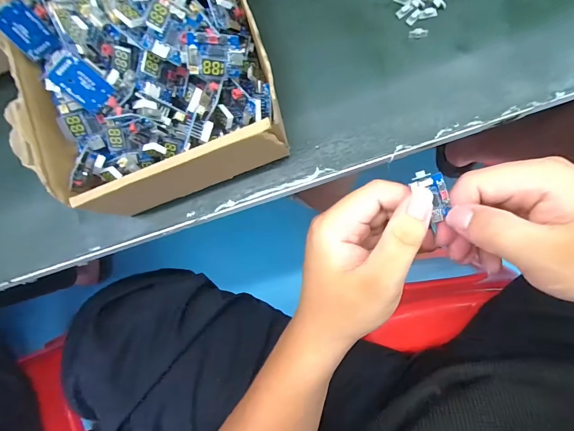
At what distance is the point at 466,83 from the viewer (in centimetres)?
22.5

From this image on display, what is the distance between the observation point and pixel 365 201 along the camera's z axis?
0.22 metres

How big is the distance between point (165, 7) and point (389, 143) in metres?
0.15

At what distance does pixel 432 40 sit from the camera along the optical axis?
0.23 meters

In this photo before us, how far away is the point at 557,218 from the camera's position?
0.610 feet

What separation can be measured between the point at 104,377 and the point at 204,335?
10.8 centimetres

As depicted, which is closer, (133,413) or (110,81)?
(110,81)

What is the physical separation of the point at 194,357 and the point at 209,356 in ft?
0.05

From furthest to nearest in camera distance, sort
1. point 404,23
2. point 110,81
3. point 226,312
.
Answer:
point 226,312, point 404,23, point 110,81

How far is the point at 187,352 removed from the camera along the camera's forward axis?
13.92 inches

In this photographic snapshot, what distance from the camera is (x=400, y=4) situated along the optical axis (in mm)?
234

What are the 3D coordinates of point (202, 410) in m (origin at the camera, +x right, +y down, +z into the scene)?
(-0.086, 0.200, 0.342)

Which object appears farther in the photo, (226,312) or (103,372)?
(226,312)

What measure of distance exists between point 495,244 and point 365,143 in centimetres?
10.3

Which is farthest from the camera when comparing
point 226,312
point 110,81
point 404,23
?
point 226,312

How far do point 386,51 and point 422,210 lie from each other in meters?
0.11

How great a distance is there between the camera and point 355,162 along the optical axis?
0.771 ft

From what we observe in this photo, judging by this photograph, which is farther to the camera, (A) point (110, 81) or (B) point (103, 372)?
(B) point (103, 372)

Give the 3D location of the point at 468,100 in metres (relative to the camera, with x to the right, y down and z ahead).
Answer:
(0.120, -0.075, 0.224)

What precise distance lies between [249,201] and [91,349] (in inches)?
10.37

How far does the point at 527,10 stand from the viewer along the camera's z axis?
0.22 m

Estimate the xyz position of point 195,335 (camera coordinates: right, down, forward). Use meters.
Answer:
(-0.100, 0.132, 0.370)

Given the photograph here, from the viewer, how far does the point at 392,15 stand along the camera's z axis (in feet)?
0.77
